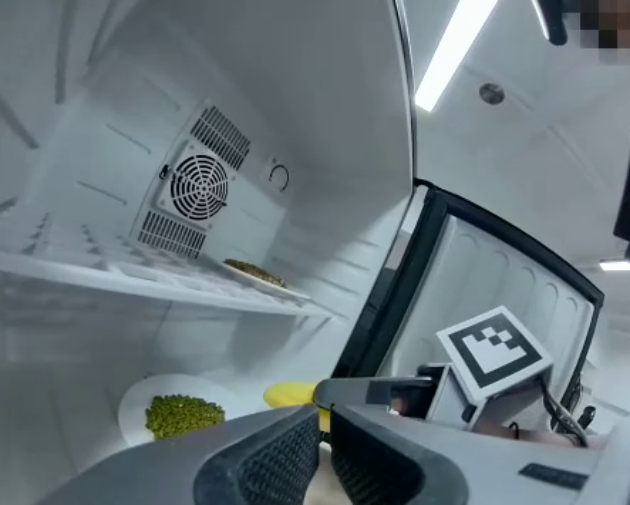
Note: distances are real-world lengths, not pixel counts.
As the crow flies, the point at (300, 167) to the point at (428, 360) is 390 millimeters.
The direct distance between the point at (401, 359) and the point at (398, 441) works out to 257 millimeters.
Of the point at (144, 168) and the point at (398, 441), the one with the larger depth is the point at (144, 168).
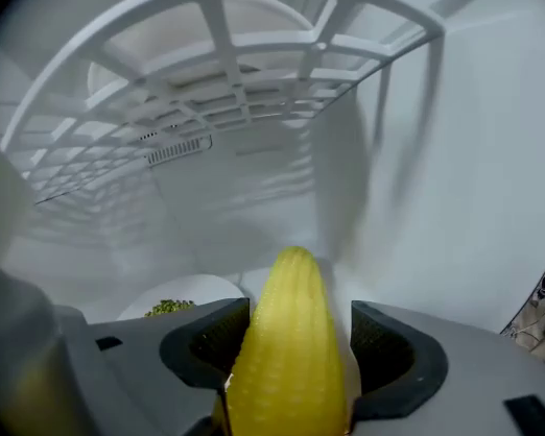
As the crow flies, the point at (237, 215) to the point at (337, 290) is 144 millimeters.
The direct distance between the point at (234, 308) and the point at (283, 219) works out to 137 millimeters.
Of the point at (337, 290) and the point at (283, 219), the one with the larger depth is the point at (283, 219).
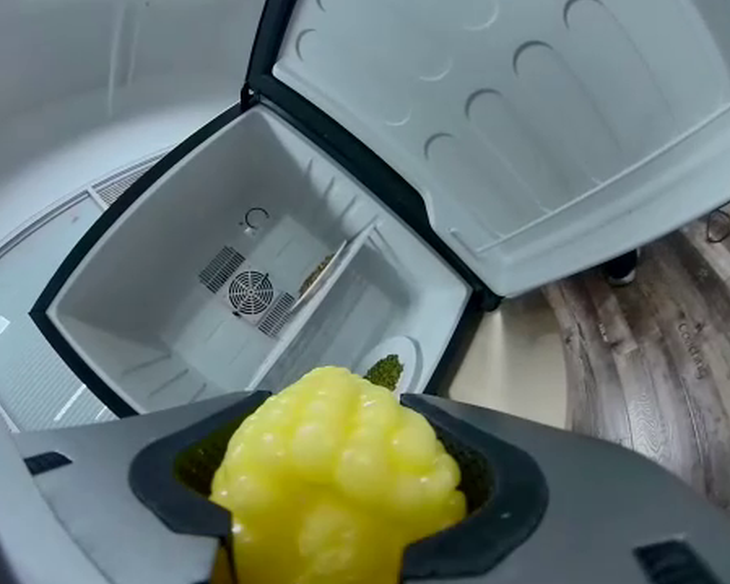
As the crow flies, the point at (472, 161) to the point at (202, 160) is 314 millimeters.
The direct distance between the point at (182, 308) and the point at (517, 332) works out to 537 millimeters.
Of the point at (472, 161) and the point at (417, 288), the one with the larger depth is the point at (417, 288).
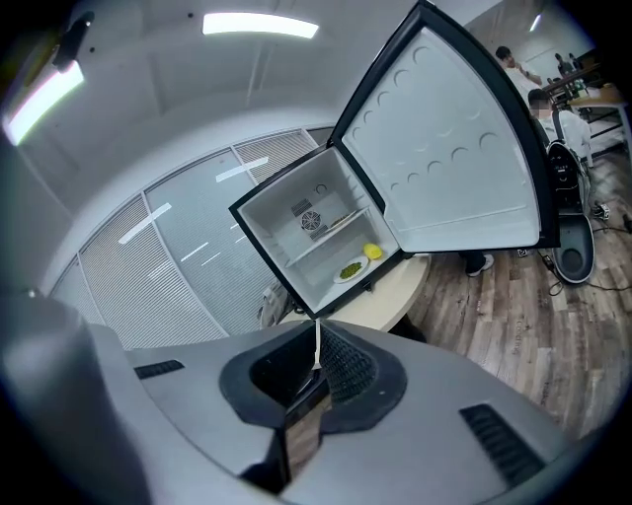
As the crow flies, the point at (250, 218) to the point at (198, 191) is 1372 millimeters.
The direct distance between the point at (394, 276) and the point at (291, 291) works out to 337 millimeters.
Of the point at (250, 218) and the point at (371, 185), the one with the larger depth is the point at (250, 218).
